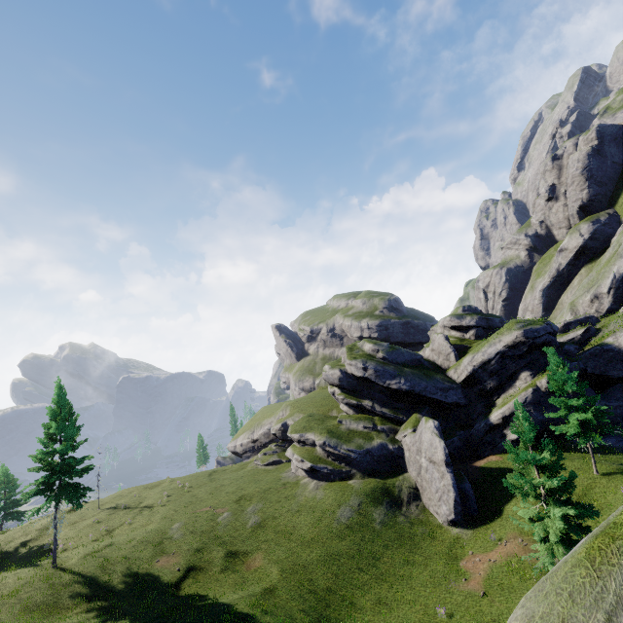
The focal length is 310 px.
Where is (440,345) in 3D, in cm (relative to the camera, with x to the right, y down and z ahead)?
(1760, 458, 4250)

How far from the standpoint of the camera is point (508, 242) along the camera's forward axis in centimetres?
7550

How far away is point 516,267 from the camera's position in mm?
70000

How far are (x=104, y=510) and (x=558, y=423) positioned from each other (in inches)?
2127

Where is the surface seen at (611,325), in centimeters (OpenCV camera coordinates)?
(3434, 161, 3562)

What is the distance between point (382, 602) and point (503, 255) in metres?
77.3

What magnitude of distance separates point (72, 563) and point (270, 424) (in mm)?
30740

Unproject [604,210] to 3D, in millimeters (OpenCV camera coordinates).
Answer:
(58386, -20043, 61969)

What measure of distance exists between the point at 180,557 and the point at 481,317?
1751 inches

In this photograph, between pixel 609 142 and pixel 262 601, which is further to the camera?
pixel 609 142

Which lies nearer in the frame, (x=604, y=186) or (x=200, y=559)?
(x=200, y=559)

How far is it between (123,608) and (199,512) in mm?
13003

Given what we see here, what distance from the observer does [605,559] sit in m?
3.01

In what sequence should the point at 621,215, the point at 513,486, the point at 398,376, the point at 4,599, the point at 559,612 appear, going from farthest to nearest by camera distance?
the point at 621,215 > the point at 398,376 > the point at 4,599 > the point at 513,486 > the point at 559,612

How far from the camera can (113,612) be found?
20.2 metres

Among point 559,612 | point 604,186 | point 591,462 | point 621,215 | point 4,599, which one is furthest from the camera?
point 604,186

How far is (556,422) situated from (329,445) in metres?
23.9

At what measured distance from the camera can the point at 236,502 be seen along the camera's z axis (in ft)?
116

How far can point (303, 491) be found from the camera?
35031mm

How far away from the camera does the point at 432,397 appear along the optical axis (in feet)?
121

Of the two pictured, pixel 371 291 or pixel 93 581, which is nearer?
pixel 93 581

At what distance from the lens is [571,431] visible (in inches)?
960

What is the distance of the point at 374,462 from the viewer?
36031mm
